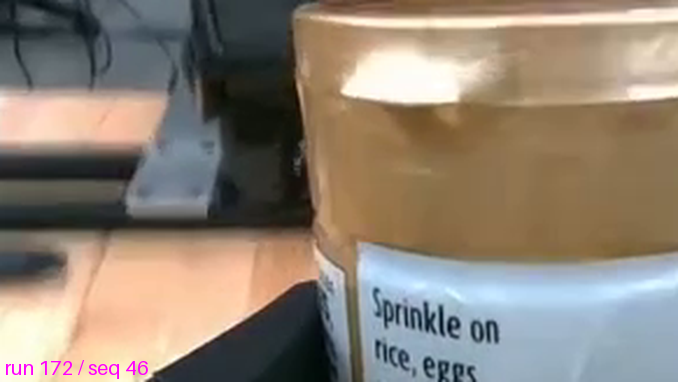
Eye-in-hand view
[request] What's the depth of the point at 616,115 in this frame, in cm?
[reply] 6.9
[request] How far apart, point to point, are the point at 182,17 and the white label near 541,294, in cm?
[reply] 274.0
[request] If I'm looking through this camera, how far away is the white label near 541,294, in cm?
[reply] 7.4
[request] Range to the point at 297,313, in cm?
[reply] 9.4
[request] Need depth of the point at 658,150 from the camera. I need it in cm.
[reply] 7.0
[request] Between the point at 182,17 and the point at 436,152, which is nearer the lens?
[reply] point at 436,152
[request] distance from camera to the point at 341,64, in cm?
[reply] 8.1
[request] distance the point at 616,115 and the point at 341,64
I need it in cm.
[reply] 2.9
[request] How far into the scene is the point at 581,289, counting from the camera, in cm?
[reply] 7.3
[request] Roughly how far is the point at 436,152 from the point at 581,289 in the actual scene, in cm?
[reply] 2.0
